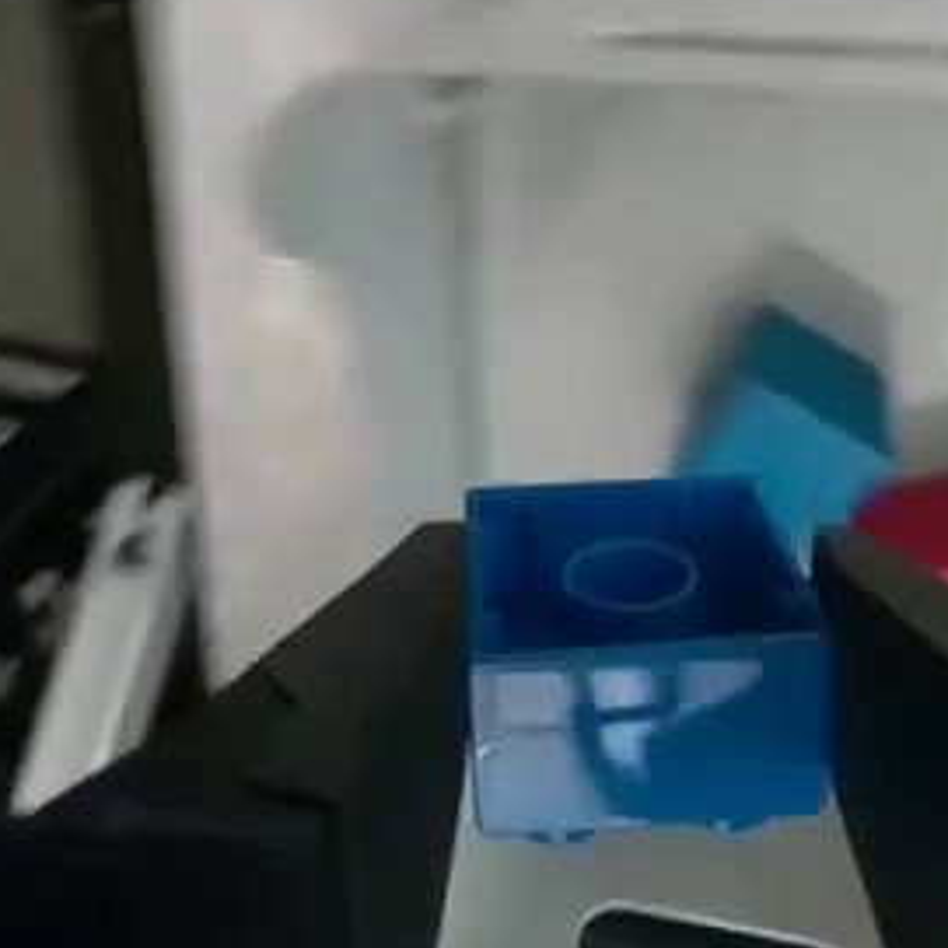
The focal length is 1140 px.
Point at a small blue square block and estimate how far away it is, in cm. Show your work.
Location: (645, 606)
Edges: (641, 484), (653, 824)
Span in the image = √((653 − 641)² + (824 − 484)²) = 340 px
Real span ≈ 3.2 cm
Depth = focal length × real span ÷ span in the image = 1140 × 3.2 ÷ 340 = 10.7 cm
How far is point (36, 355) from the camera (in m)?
0.50
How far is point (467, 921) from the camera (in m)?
0.24
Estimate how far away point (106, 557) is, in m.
0.29
